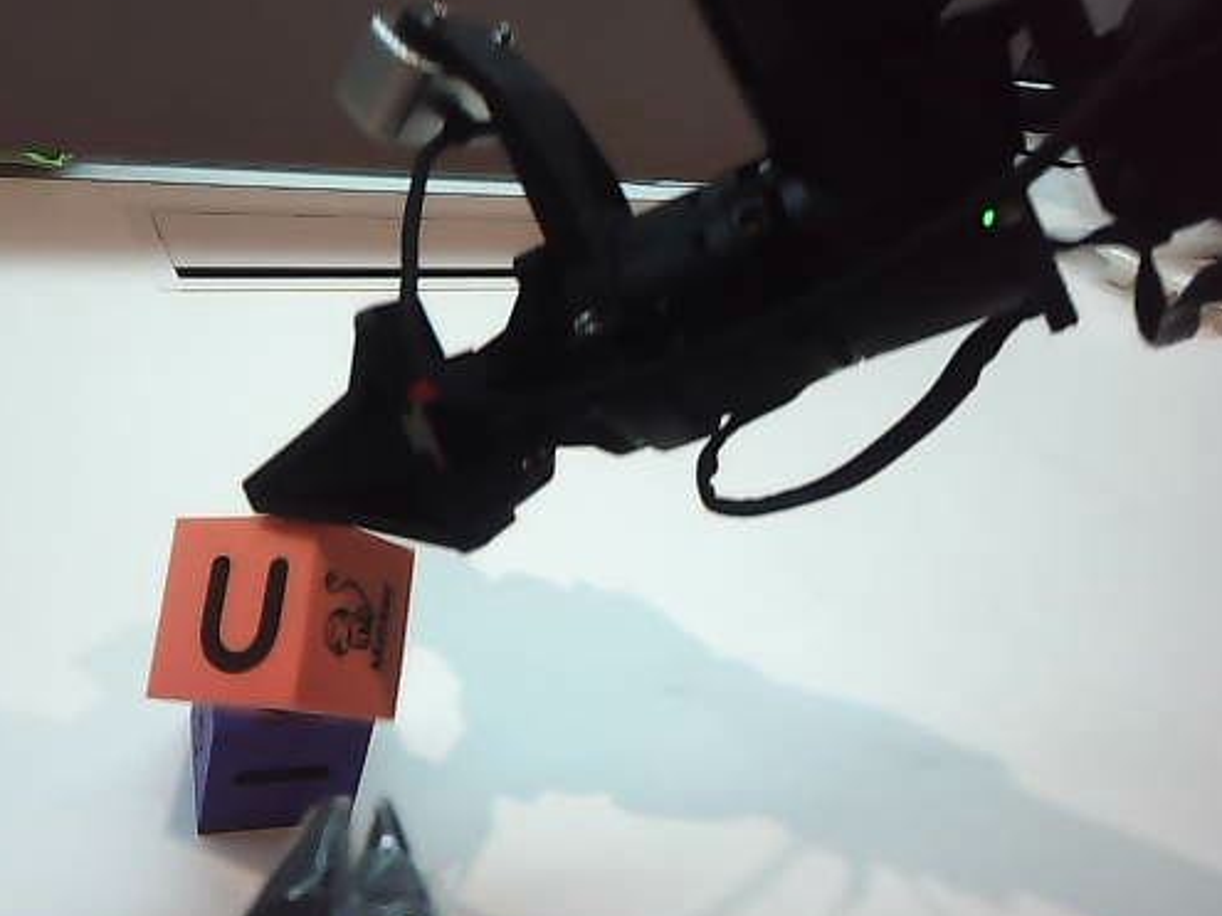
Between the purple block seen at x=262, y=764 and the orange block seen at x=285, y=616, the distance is 0.067 m.
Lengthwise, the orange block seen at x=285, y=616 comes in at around 0.073 m.
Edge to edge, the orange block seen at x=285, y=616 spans 0.052 m.
